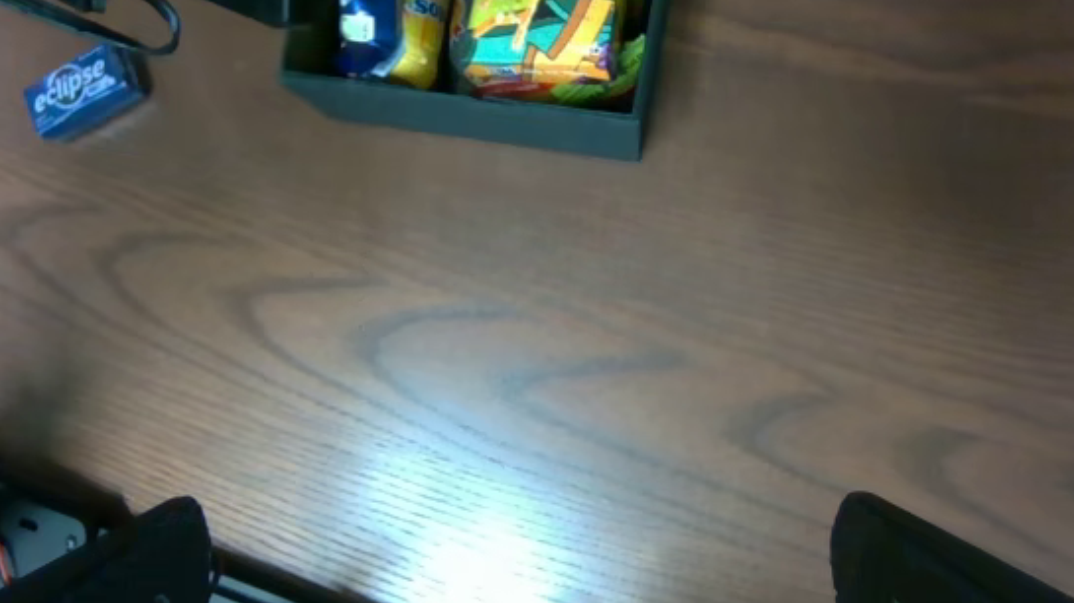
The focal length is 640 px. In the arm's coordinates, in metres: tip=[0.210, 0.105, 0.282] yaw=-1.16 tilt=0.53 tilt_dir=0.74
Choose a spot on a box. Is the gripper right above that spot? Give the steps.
Box: pixel (552, 127)
Going straight down, the gripper lands at: (603, 402)
Error right in the image ≈ -0.024 m
Error up in the image ≈ 0.152 m
Image right, in the arm's axes = (cos(yaw), sin(yaw)) = (cos(-1.16), sin(-1.16)) = (0.399, -0.917)
Image up, in the arm's axes = (-sin(yaw), cos(yaw)) = (0.917, 0.399)
Move = error right × image right + error up × image up = -0.024 × (0.399, -0.917) + 0.152 × (0.917, 0.399) = (0.130, 0.083) m
New position = tip + move = (0.210, 0.105) + (0.130, 0.083) = (0.340, 0.188) m
Distance to move = √(0.130² + 0.083²) = 0.154 m
Lined up (within 0.02 m)? 0.154 ≥ 0.02, so no
